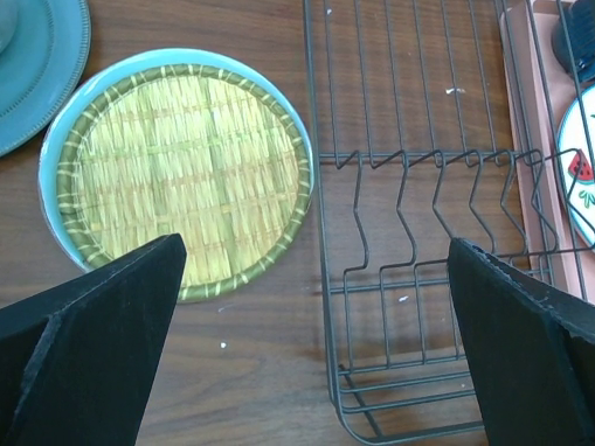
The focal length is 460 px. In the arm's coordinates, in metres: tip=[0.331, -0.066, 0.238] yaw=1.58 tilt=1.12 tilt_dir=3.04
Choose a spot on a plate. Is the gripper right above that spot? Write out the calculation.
Plate: at (11, 96)
Where the gripper would land: (261, 271)
Gap right in the image ~ -0.189 m
Gap up in the image ~ 0.125 m
Image right, in the arm's axes = (cos(yaw), sin(yaw)) = (cos(1.58), sin(1.58)) = (-0.009, 1.000)
Image up, in the arm's axes = (-sin(yaw), cos(yaw)) = (-1.000, -0.009)
Move = gap right * image right + gap up * image up = -0.189 * (-0.009, 1.000) + 0.125 * (-1.000, -0.009) = (-0.123, -0.190) m
Target = tip + move = (0.331, -0.066) + (-0.123, -0.190) = (0.208, -0.256) m
Length of the move = sqrt((-0.123)**2 + (-0.190)**2) = 0.226 m
Lined up (within 0.02 m)? 0.226 >= 0.02, so no
